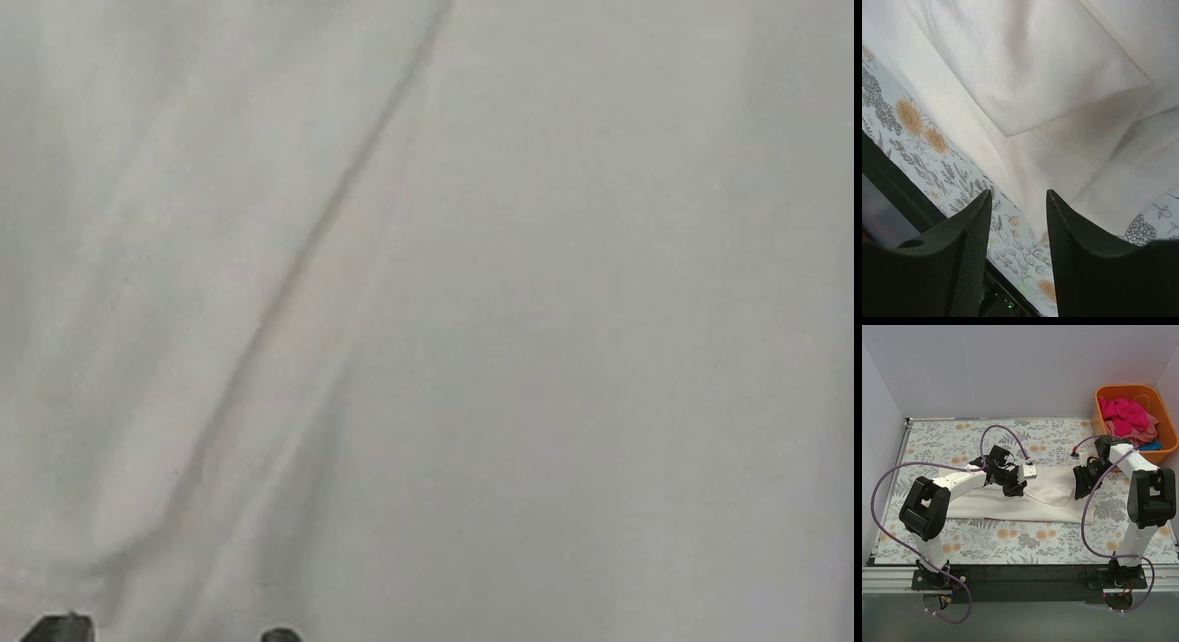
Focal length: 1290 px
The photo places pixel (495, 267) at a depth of 206 mm.
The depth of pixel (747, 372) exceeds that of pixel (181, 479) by 30 mm.
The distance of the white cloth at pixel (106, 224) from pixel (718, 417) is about 99 mm.
